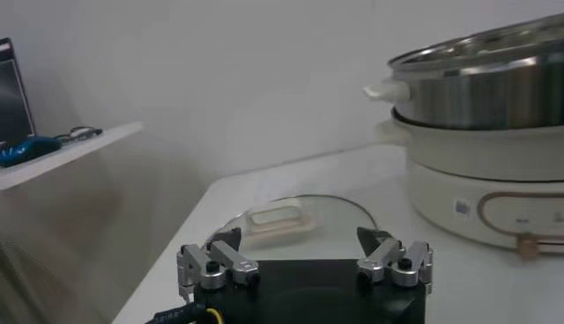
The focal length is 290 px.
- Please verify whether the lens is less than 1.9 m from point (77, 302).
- yep
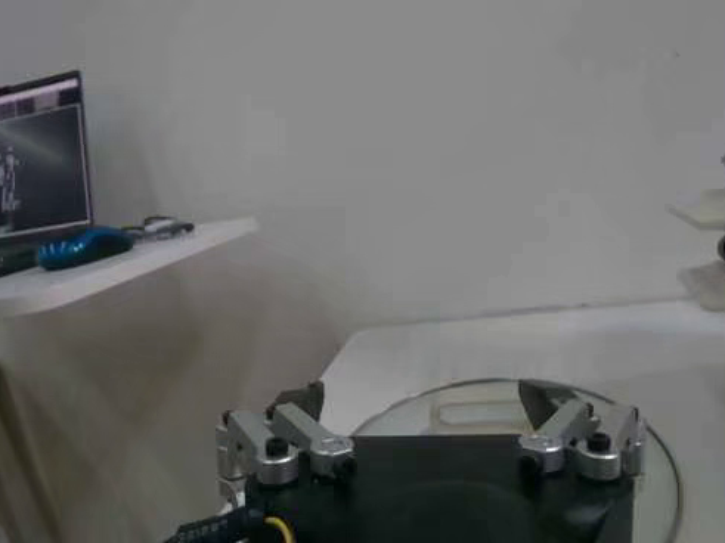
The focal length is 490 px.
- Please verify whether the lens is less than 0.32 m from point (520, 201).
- nope
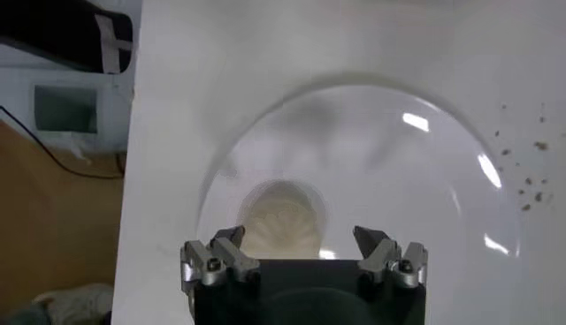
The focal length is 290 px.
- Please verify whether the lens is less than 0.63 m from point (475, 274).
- yep
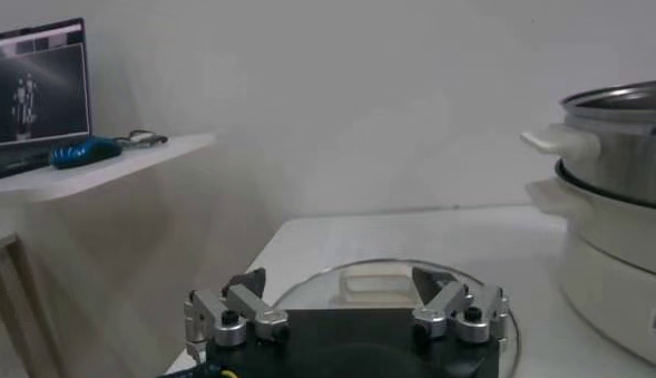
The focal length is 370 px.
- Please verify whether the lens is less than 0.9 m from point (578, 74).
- yep
